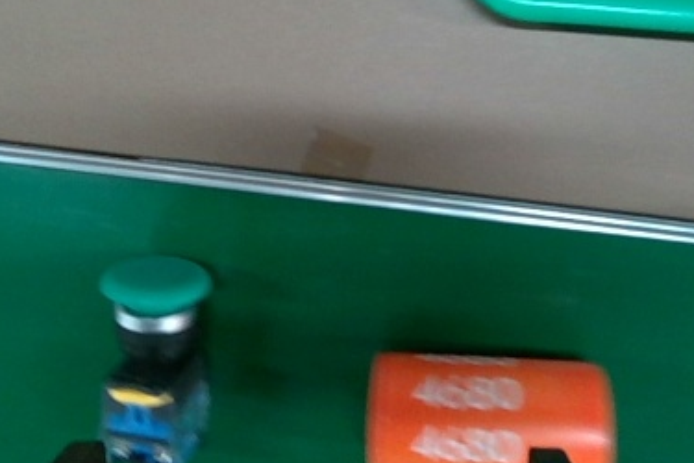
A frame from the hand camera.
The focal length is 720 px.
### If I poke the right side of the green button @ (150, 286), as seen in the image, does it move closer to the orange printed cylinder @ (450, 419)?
no

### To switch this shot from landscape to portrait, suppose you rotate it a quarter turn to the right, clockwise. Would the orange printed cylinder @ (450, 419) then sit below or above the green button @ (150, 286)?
below

